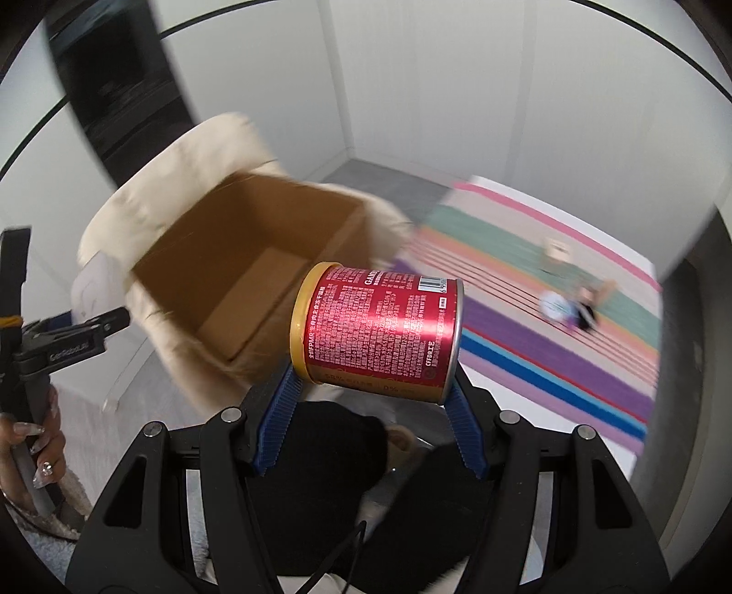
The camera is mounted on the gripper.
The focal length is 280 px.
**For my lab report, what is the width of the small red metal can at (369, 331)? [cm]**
about 5.9 centimeters

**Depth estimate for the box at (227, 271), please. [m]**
about 0.543 meters

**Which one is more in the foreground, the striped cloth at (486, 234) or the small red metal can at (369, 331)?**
the small red metal can

